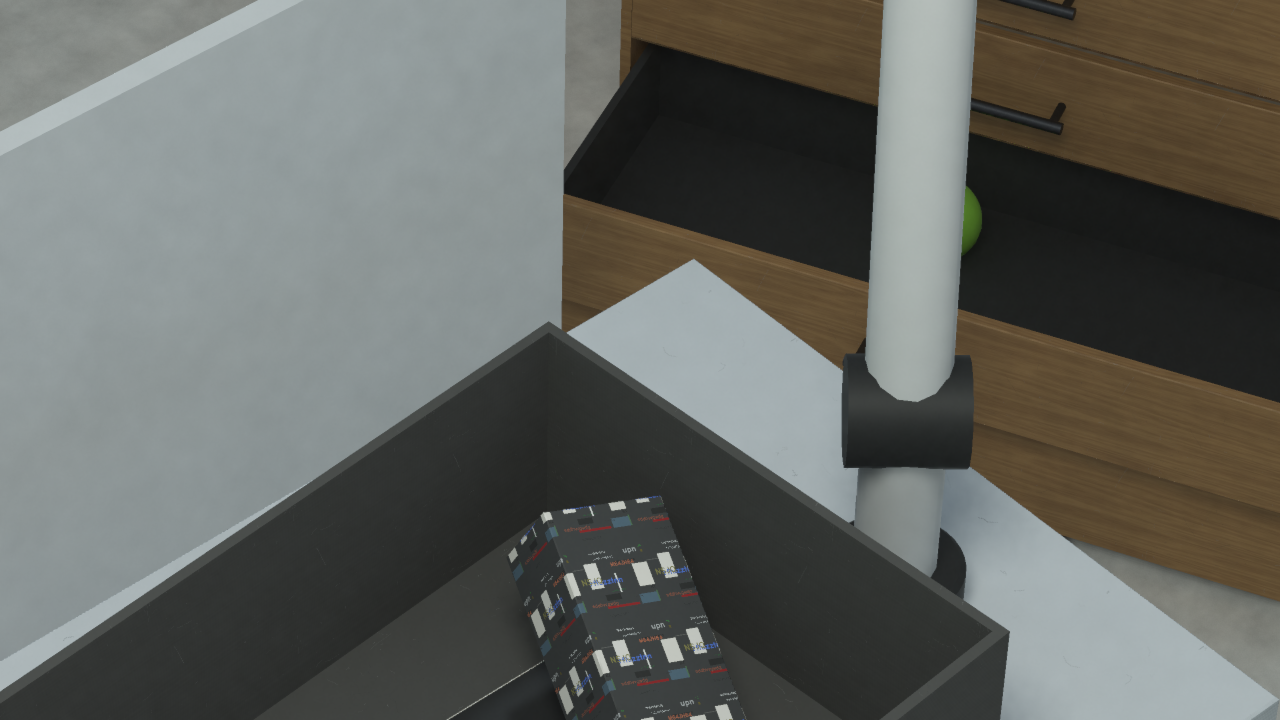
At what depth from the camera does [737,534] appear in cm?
296.7

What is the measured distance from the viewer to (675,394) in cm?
321.6

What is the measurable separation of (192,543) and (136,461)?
4.73 inches

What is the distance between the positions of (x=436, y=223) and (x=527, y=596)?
1.574 ft

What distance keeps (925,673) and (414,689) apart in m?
0.346

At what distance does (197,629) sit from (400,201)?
0.532 metres

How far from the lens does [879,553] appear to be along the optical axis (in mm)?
2865

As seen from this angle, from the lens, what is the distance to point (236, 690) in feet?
9.656

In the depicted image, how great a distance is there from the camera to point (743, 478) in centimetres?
293.0

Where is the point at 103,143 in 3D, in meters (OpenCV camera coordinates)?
(-0.359, -0.145, 3.053)

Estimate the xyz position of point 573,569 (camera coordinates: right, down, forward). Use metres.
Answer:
(-0.042, 0.133, 2.911)

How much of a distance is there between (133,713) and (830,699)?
458 mm

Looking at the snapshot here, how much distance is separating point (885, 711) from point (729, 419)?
0.327 m

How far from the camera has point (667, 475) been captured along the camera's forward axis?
9.816 feet

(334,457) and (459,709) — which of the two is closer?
(459,709)

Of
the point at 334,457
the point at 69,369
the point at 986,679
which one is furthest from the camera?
the point at 334,457

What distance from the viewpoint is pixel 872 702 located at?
2952mm

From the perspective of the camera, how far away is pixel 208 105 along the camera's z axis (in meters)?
3.106

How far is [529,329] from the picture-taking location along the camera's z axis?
3509 millimetres

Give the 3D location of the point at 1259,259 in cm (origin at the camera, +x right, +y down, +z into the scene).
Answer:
(55.3, -9.0, 407.8)

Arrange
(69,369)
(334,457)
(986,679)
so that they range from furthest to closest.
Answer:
(334,457) → (69,369) → (986,679)

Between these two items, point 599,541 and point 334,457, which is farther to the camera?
point 334,457
